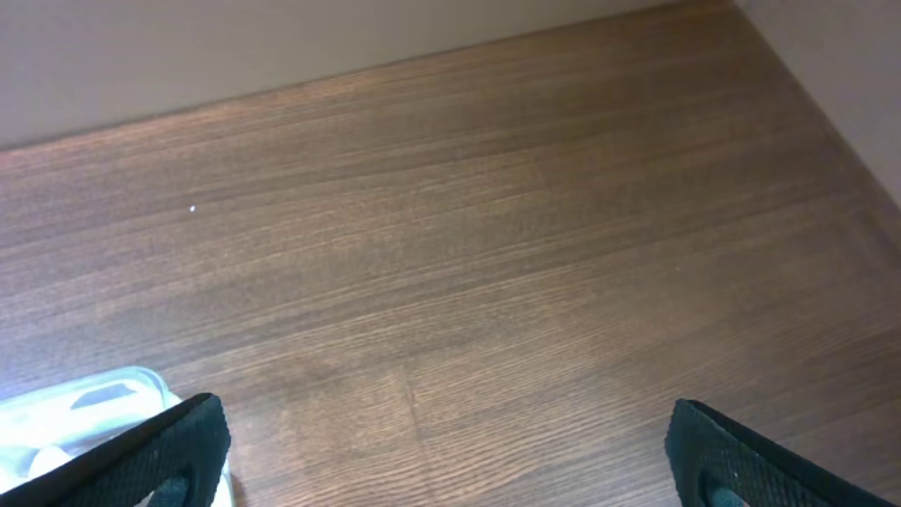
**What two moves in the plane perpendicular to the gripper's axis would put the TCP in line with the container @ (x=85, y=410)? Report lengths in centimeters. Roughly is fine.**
You'd move 20cm to the left and 11cm down.

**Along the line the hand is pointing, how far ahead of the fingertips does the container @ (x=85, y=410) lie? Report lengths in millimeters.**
117mm.

